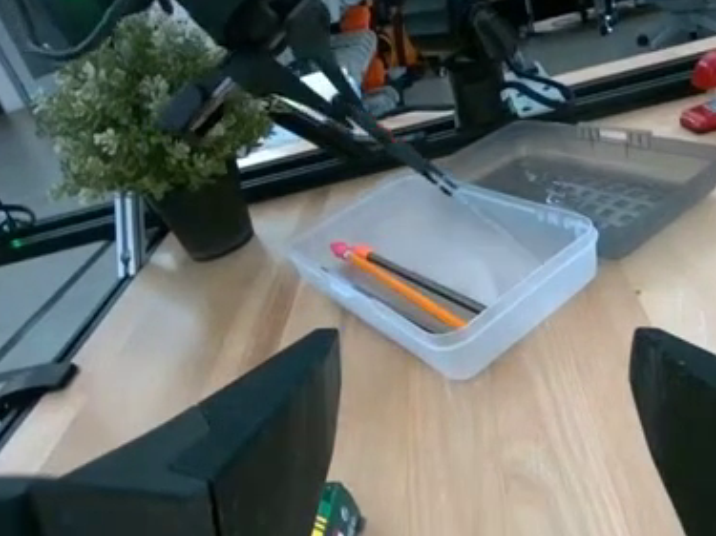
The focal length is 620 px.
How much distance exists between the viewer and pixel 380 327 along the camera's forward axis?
1.285ft

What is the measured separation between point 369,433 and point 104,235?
0.508 m

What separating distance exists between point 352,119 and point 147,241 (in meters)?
0.328

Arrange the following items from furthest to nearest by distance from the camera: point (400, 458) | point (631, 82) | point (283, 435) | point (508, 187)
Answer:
point (631, 82), point (508, 187), point (400, 458), point (283, 435)

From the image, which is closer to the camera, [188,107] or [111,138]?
[188,107]

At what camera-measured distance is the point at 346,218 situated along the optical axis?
19.64 inches

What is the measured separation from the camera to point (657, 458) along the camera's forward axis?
93 mm

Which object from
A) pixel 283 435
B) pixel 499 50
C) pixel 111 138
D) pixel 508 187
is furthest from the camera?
pixel 499 50

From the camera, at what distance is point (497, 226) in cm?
44.7

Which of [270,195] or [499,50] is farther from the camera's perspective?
[270,195]

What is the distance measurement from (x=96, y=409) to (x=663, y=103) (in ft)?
1.839

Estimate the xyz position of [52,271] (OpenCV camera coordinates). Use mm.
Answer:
(-1403, 14, 3018)

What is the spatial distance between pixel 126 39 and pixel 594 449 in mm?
449

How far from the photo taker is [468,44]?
56.6 cm

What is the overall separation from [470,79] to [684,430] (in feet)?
1.819

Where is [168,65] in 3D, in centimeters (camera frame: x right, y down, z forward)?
(-14.4, -15.7, 48.8)

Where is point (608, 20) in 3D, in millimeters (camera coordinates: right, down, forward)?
(1562, -1550, 3643)

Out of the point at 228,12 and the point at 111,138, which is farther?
the point at 111,138

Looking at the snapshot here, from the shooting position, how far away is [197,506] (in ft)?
0.190

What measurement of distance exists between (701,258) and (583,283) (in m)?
0.076

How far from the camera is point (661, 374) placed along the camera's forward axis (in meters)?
0.090

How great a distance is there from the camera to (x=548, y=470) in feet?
0.897

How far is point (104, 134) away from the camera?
18.67 inches
